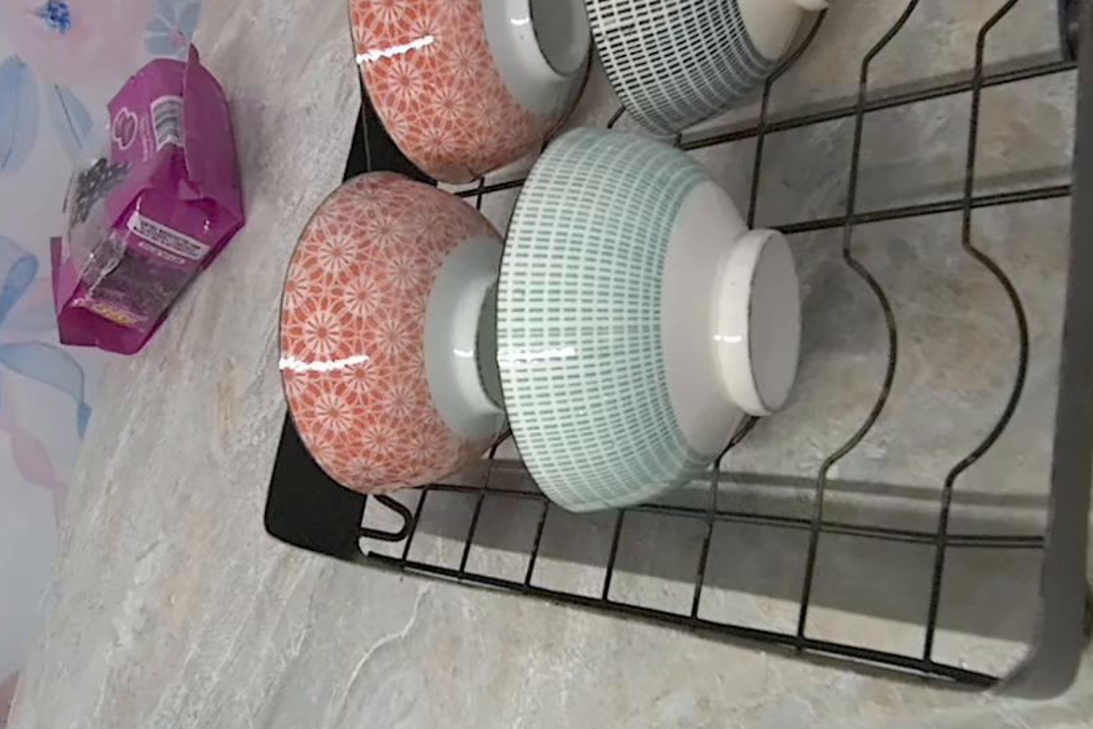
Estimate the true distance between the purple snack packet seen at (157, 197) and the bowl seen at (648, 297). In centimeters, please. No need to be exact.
~44 cm
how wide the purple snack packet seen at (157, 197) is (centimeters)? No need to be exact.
Around 11 cm across.
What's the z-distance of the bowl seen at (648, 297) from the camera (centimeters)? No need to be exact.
Its depth is about 24 cm.
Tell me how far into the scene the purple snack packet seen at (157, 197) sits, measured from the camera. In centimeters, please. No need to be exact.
58 cm from the camera.
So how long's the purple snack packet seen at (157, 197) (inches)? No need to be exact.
It measures roughly 8 in.
